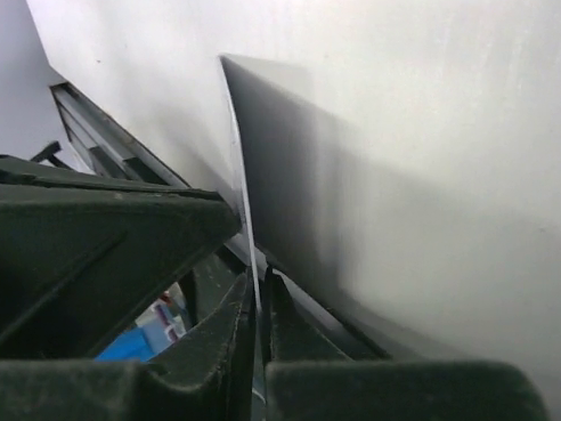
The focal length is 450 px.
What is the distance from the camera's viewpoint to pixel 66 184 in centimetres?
14.3

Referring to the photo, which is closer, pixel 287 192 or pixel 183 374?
pixel 183 374

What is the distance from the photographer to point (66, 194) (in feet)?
0.435

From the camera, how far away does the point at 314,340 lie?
90 millimetres

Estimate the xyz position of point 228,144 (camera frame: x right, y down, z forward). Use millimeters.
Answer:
(-17, -21, 144)

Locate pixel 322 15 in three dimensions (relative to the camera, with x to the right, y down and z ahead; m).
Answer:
(0.008, -0.037, 0.085)

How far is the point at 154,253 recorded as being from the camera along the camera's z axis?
14.3 centimetres

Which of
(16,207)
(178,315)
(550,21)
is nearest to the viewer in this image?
(550,21)

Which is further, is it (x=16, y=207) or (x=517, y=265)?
(x=16, y=207)

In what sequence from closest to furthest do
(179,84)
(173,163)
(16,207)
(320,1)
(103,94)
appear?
1. (320,1)
2. (16,207)
3. (179,84)
4. (173,163)
5. (103,94)

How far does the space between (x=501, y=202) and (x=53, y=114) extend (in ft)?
1.935

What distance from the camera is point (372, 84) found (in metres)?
0.080

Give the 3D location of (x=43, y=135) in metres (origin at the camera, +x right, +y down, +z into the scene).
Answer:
(-0.294, -0.093, 0.555)

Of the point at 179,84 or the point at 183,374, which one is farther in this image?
the point at 179,84

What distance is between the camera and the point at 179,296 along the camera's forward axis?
0.279 m

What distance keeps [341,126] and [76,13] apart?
0.241m

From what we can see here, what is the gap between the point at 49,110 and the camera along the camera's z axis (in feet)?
1.801

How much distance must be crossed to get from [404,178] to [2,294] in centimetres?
12.1

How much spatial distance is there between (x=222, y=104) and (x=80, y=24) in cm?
18.4

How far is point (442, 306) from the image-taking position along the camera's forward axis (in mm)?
85

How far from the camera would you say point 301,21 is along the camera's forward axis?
0.091 metres

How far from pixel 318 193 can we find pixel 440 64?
0.157 feet

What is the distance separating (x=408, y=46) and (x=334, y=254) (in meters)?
0.057
